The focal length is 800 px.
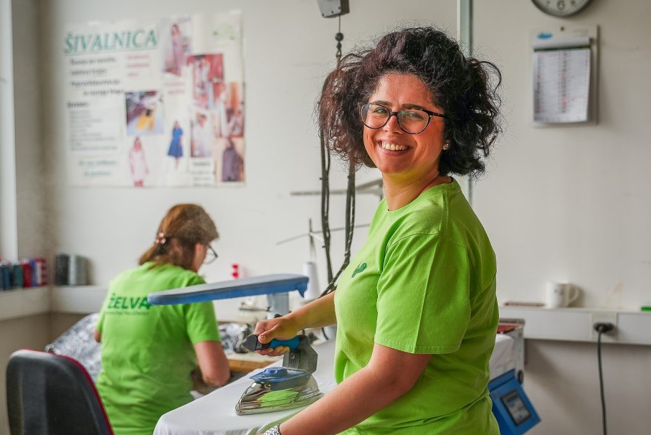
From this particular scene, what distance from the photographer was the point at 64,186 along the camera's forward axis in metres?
3.66

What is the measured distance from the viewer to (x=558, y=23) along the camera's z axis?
8.86 ft

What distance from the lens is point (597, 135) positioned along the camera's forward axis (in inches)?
105

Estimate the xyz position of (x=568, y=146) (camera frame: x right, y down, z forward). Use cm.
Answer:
(84, -24, 272)

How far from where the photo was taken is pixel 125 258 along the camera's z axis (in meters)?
3.54

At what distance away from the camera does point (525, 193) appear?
9.13ft

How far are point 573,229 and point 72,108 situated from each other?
226cm

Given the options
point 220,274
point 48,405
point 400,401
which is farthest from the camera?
point 220,274

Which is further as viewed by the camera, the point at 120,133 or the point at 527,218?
the point at 120,133

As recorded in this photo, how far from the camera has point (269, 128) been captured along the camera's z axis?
10.6 ft

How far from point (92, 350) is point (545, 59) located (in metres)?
1.94

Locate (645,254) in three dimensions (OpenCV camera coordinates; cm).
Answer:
(107, 12, 263)

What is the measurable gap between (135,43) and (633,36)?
203cm

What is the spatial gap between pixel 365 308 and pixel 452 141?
0.31 m

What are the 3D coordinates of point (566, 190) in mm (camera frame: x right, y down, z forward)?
(835, -93, 2726)

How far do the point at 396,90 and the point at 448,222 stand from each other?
0.83 feet

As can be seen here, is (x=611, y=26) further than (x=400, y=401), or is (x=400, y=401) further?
(x=611, y=26)

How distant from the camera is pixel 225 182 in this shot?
10.8 feet

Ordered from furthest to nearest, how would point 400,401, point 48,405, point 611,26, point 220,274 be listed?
point 220,274 → point 611,26 → point 48,405 → point 400,401

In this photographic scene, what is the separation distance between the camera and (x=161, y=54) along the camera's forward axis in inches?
135

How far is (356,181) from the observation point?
118 inches

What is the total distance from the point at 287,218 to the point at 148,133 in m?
0.76

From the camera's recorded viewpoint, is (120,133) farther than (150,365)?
Yes
